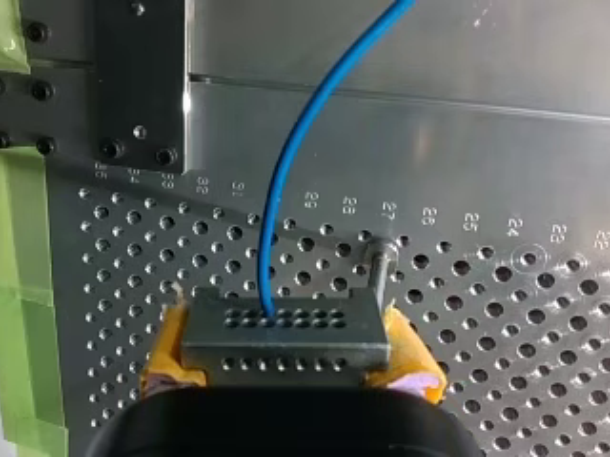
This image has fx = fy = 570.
What distance is the spot at pixel column 117, row 372 from the camera at? In millimeters, please. Tell me briefly.
Answer:
Roughly 360 millimeters from the viewpoint.
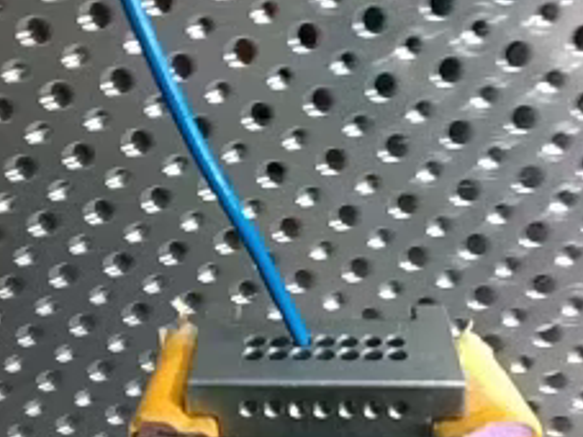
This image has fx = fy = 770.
What distance is the spot at pixel column 73, row 47 from the camera at? In millimeters, please. Tell me briefly.
Answer:
Roughly 243 millimeters from the viewpoint.
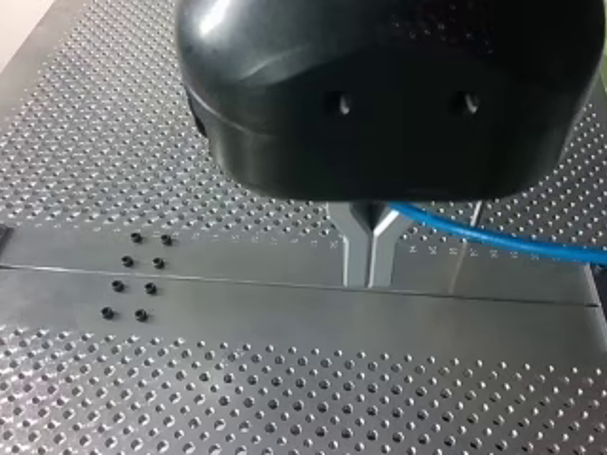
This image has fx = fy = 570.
What distance is the spot at pixel column 245, row 264 from the camera at? In millimeters, please. Tell me briefly.
Answer:
Roughly 561 millimeters from the viewpoint.
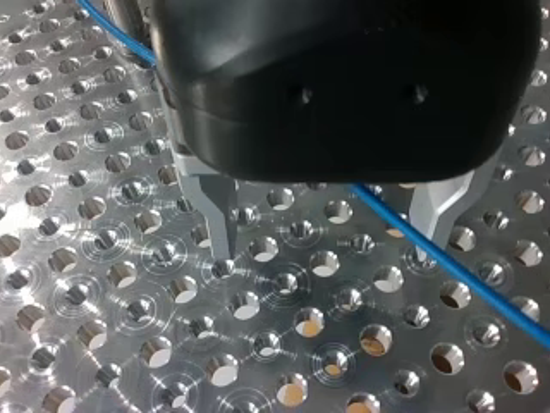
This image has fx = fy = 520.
What distance is the spot at pixel column 492, row 348 from the camera at? In millimeters, please. Tell me briefly.
Answer:
Roughly 148 millimeters from the viewpoint.
